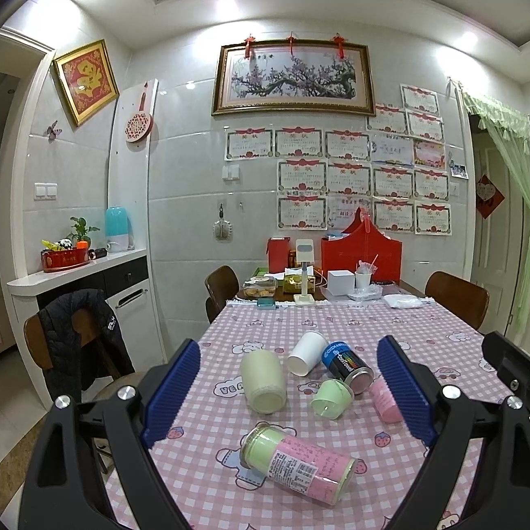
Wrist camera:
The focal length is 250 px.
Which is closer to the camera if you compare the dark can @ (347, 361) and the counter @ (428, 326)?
the dark can
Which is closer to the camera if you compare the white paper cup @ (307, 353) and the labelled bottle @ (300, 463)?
the labelled bottle
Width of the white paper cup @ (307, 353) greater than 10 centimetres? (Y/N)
N
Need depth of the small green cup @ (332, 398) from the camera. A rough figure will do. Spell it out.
thirty-six centimetres
